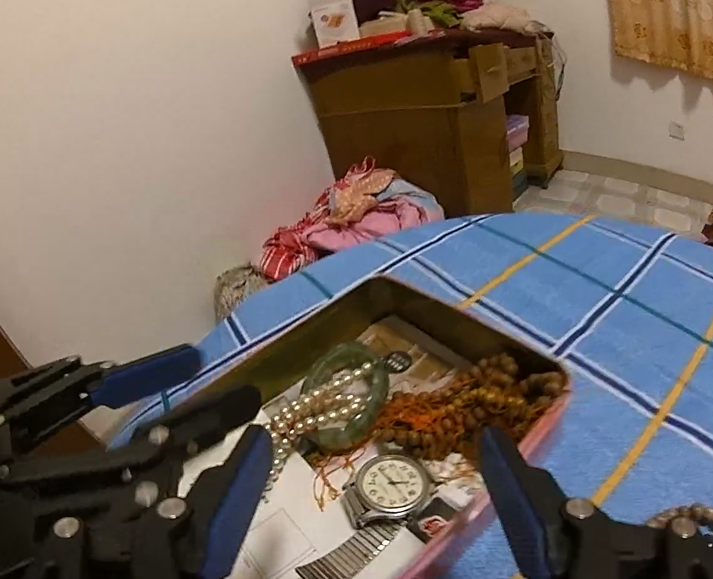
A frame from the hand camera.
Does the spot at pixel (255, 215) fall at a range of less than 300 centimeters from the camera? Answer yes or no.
Yes
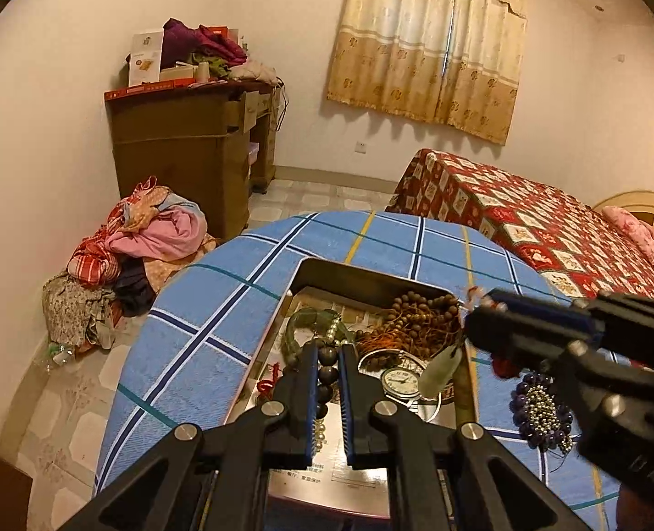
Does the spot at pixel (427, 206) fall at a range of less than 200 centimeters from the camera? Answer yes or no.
Yes
